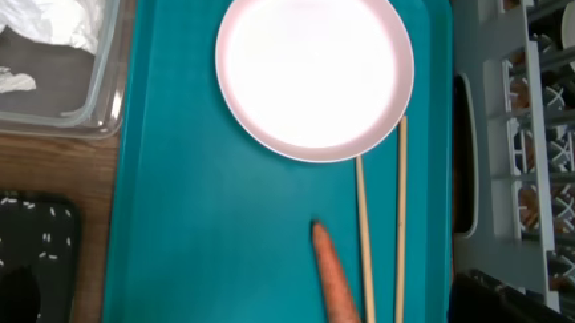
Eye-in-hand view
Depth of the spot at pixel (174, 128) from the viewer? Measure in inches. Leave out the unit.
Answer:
14.9
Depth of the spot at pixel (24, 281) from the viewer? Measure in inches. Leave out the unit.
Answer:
3.5
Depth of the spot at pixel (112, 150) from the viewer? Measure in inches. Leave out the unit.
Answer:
14.5
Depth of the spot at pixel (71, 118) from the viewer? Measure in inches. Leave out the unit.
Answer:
10.5
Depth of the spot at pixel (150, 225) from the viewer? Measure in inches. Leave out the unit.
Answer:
14.5
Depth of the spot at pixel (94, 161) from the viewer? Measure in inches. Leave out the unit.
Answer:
14.3
